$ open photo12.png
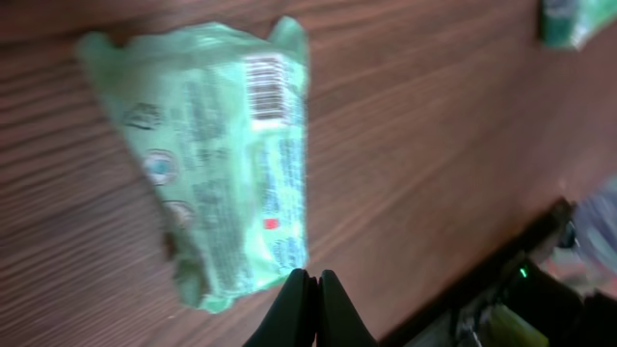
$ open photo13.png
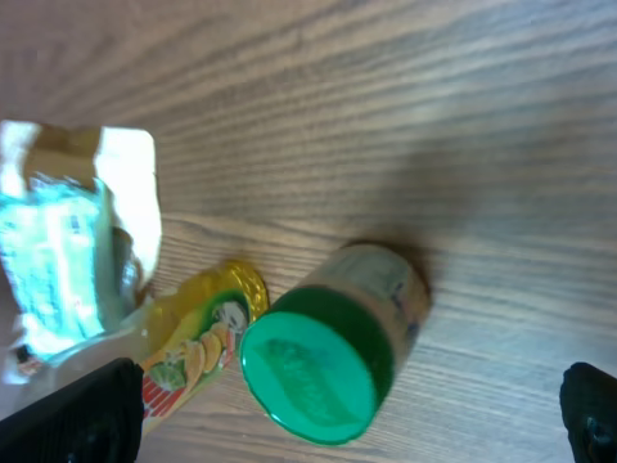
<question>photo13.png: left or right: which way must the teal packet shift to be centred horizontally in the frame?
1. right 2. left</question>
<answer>1. right</answer>
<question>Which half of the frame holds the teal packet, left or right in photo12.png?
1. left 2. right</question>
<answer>2. right</answer>
